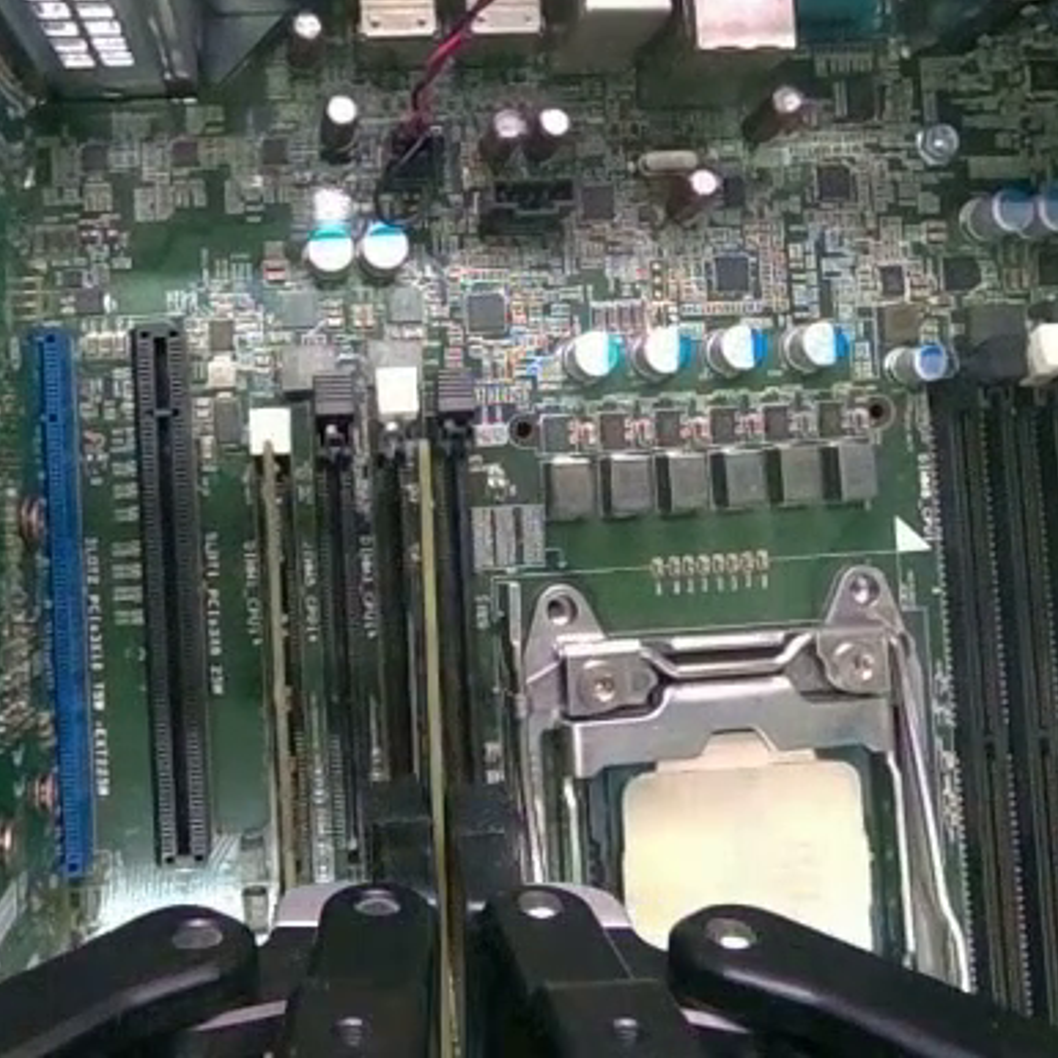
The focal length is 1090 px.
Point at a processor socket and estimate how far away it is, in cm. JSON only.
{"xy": [741, 798], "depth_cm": 18.6}
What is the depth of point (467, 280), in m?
0.195
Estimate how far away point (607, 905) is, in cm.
12.0
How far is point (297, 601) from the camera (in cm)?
18.8
